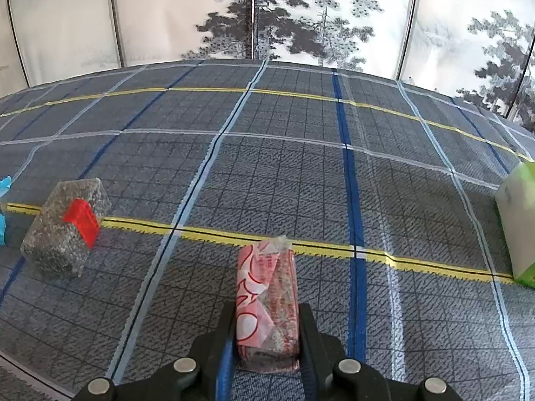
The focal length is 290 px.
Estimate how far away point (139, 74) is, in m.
0.36
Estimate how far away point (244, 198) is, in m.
0.18
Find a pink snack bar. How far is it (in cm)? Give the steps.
Position in the image: (266, 270)
Edges: (235, 305), (297, 303)
Apparent size = sqrt((297 - 235)^2 + (305 - 303)^2) = 62 px
Actual size ≈ 2.2 cm
Depth = focal length * actual size / apparent size = 290 * 2.2 / 62 = 10.3 cm
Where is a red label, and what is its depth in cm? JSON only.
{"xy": [80, 215], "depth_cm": 13.8}
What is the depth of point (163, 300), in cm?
13.3
